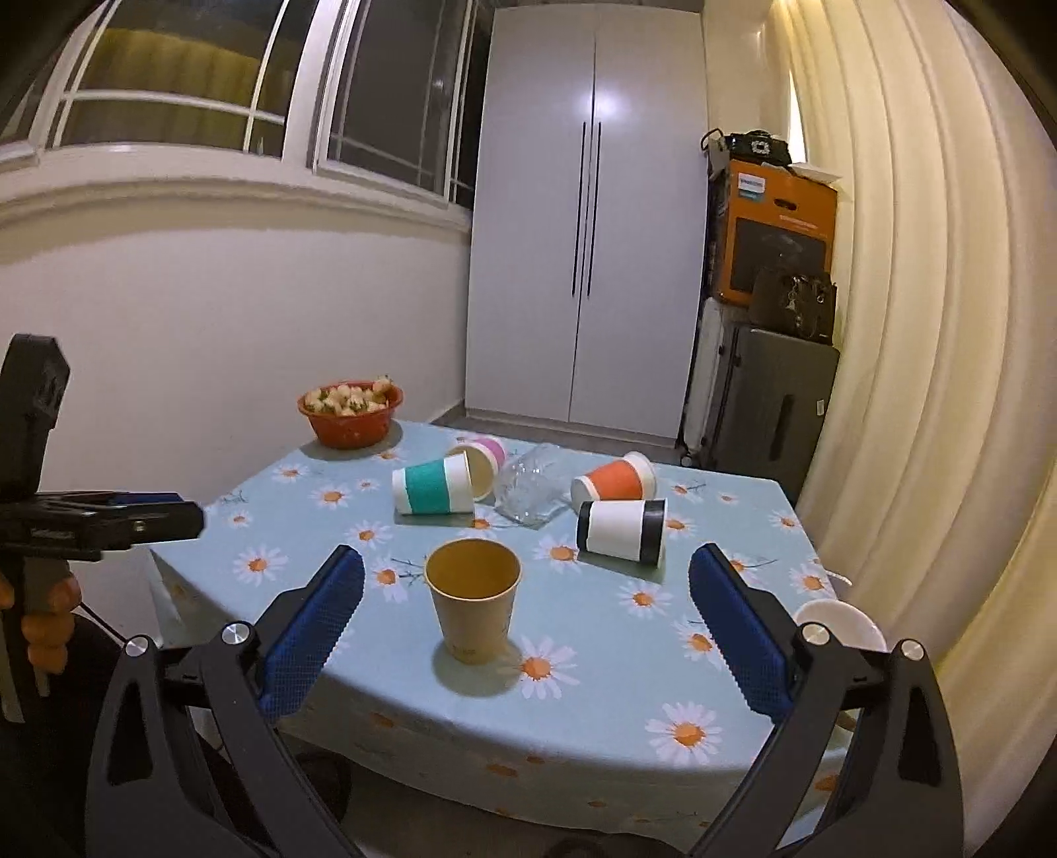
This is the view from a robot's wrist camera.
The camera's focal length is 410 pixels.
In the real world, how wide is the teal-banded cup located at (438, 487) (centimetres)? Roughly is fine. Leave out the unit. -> 6
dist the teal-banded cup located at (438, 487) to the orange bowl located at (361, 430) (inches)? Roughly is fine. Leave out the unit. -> 9
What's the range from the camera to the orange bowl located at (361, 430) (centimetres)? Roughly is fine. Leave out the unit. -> 61
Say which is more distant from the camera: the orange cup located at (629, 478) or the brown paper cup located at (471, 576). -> orange cup
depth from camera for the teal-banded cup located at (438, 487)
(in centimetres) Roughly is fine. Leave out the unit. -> 45
